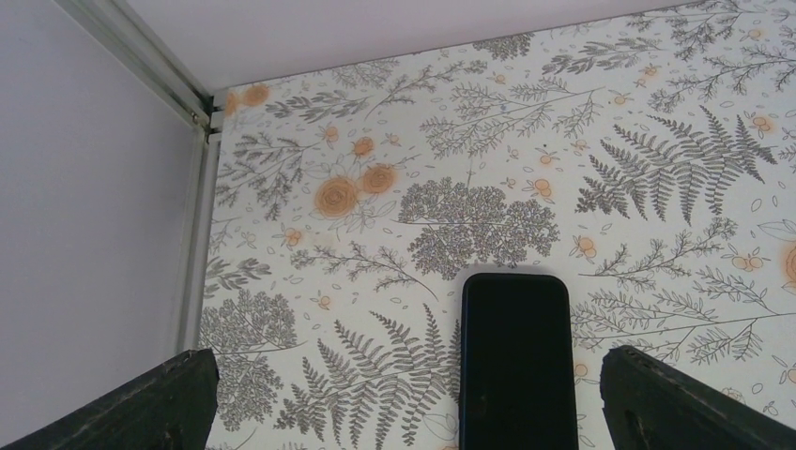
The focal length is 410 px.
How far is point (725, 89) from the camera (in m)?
0.34
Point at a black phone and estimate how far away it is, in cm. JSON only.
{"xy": [518, 380], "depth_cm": 27.6}
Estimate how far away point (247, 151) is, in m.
0.40
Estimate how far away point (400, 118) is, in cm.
38.6
